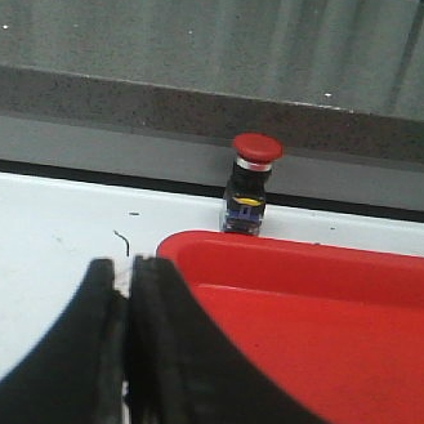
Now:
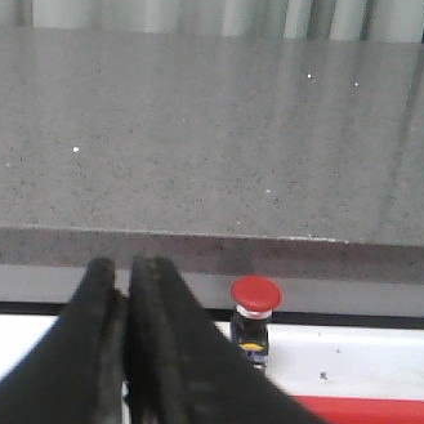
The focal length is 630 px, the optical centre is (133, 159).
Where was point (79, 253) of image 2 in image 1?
[76, 102]
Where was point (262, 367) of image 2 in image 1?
[257, 230]
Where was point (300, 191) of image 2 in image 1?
[305, 76]
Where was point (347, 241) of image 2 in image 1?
[352, 111]
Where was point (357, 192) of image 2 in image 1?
[361, 82]
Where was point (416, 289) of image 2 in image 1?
[415, 174]
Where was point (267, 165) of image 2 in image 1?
[271, 56]
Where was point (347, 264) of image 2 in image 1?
[349, 138]
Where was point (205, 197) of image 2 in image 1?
[208, 69]
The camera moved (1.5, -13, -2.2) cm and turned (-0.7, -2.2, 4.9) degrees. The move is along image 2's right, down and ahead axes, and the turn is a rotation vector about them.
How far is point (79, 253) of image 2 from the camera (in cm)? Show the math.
Match in image 1: (76, 102)
Lens distortion: small
Corrected for the turn = (76, 102) rotated by (0.7, 2.2, -4.9) degrees = (95, 98)
Shift in y = 98 - 253 = -155 px
Pixels from centre = 98 - 159 = -61 px
Depth = (focal length · move down - pixels from centre · move ahead) / shift = (630 · (-13) - (-61) · (-2.2)) / (-155) = (-8190 - 134.2) / (-155) = -8324.2 / (-155) = 53.7 cm
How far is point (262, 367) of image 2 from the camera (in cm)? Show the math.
Match in image 1: (257, 230)
Lens distortion: small
Corrected for the turn = (257, 230) rotated by (0.7, 2.2, -4.9) degrees = (287, 211)
Shift in y = 211 - 367 = -156 px
Pixels from centre = 211 - 159 = 52 px
Depth = (focal length · move down - pixels from centre · move ahead) / shift = (630 · (-13) - 52 · (-2.2)) / (-156) = (-8190 - (-114.4)) / (-156) = -8075.6 / (-156) = 51.8 cm
